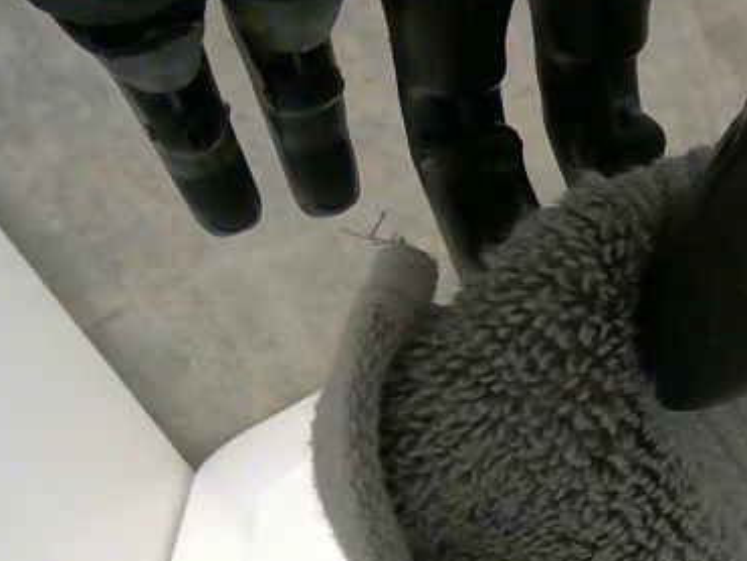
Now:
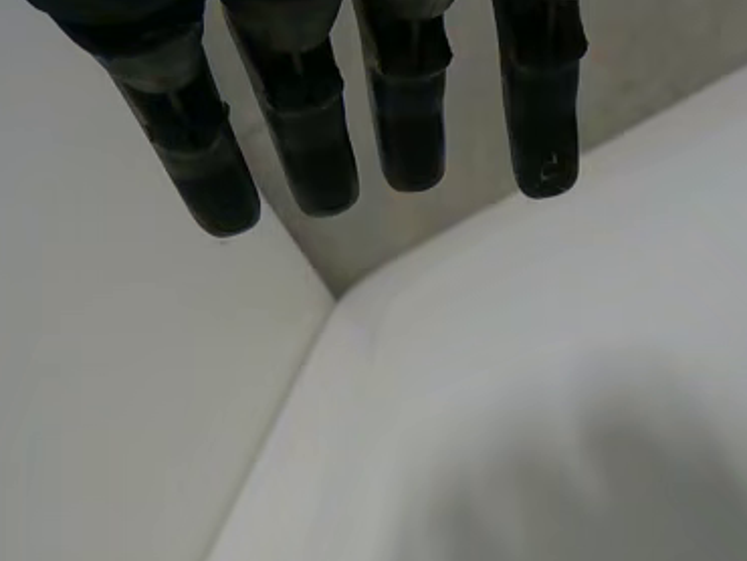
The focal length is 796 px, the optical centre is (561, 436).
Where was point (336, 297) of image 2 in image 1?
[193, 471]
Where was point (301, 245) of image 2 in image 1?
[157, 418]
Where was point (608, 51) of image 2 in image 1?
[442, 250]
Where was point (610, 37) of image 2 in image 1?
[443, 239]
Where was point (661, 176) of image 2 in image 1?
hidden
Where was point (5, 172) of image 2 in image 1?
out of view
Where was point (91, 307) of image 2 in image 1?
out of view
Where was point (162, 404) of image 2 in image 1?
out of view
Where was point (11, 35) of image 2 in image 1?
out of view
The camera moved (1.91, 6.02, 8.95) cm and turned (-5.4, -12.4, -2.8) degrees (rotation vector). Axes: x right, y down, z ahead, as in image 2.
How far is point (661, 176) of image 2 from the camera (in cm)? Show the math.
Same point in image 1: hidden, so can't triangulate
Depth by eye ≈ 46.9 cm
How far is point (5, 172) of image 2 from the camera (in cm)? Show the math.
Same point in image 1: out of view, so can't triangulate
Depth by eye ≈ 34.8 cm
